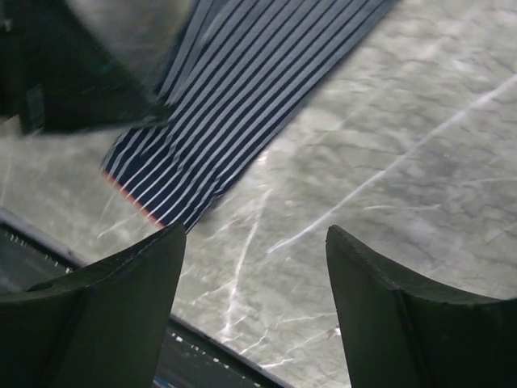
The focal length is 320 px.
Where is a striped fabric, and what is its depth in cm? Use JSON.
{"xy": [250, 58], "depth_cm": 19.9}
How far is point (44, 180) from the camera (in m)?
0.274
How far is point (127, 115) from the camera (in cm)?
19.1
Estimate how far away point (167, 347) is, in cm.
29.2
